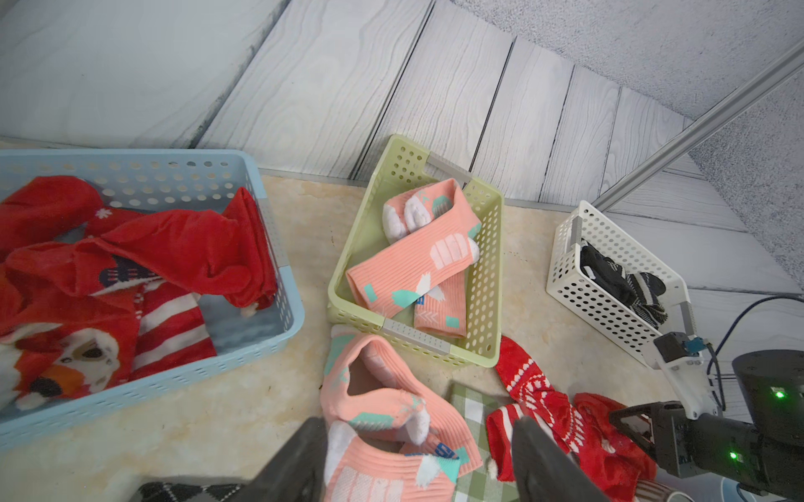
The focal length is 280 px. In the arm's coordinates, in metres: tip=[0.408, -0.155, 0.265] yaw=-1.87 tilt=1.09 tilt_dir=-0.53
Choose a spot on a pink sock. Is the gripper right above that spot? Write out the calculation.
Pink sock: at (378, 474)
Spot straight below the gripper: (314, 448)
Offset right in the image ≈ 0.049 m
Offset up in the image ≈ -0.018 m
Image right, in the arm's axes = (cos(yaw), sin(yaw)) = (cos(-1.87), sin(-1.87)) = (-0.295, -0.956)
Image up, in the arm's axes = (-sin(yaw), cos(yaw)) = (0.956, -0.295)
Move = offset right × image right + offset up × image up = 0.049 × (-0.295, -0.956) + (-0.018) × (0.956, -0.295) = (-0.032, -0.042) m
Goal = tip + move = (0.408, -0.155) + (-0.032, -0.042) = (0.376, -0.197) m
Length of the move = √((-0.032)² + (-0.042)²) = 0.053 m
Lined up (within 0.02 m)? 0.053 ≥ 0.02, so no
